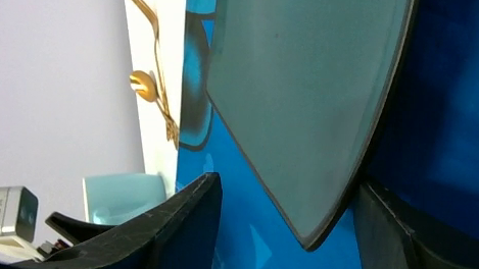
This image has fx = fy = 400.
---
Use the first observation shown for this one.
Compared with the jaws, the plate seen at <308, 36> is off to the right.
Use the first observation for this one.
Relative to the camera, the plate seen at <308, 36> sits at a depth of 0.174 m.
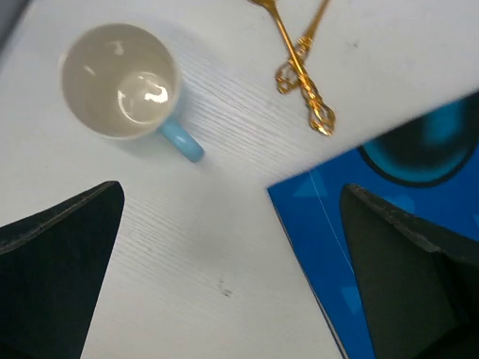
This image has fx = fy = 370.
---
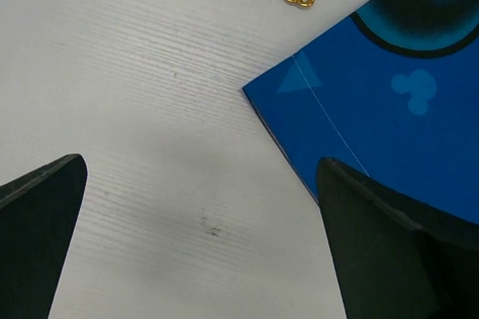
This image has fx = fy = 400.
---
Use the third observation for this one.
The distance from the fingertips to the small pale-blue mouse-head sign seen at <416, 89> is 0.223 m.
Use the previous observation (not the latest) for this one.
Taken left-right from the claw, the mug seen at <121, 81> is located 0.110 m to the left.
